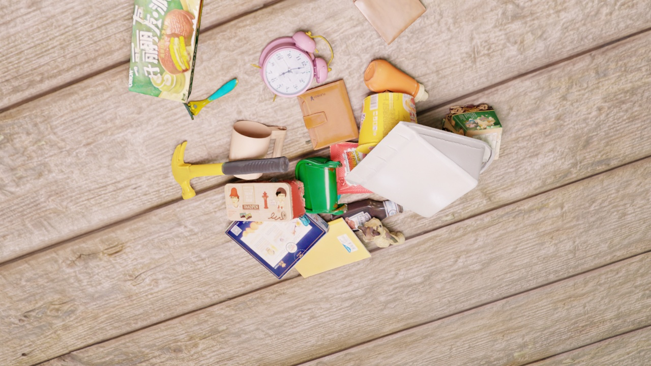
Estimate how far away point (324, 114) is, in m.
0.993
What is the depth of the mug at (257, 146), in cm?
102.5
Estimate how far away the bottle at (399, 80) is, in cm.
98.6
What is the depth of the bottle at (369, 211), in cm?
115.3
